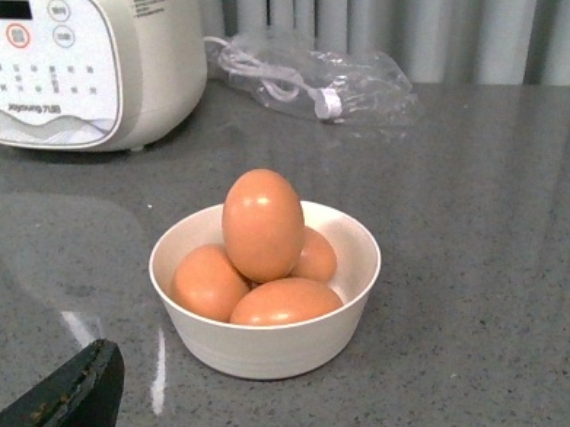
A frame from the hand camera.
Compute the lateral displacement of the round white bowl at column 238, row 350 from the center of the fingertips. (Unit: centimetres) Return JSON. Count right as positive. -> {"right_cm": -3.7}
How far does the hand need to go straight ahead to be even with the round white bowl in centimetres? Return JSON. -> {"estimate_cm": 12.9}
